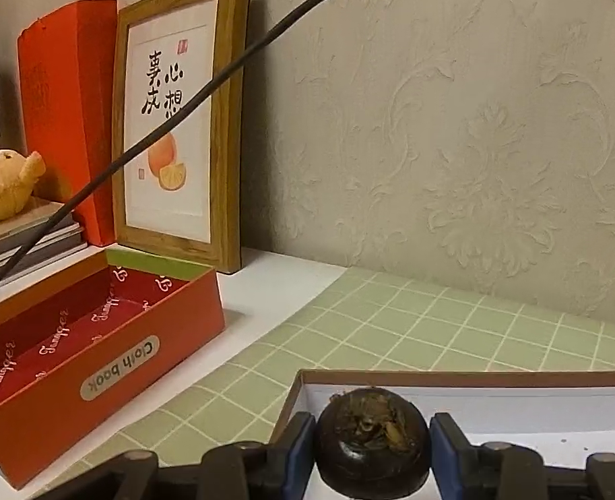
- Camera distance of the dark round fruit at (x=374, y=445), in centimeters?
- 13.2 cm.
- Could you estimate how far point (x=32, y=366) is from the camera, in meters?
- 0.412 m.
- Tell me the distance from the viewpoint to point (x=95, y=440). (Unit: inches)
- 12.4 in.
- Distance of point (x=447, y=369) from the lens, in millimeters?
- 353 mm.
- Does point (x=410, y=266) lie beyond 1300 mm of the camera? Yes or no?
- No.
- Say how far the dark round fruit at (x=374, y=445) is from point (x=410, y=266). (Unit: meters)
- 0.407 m.
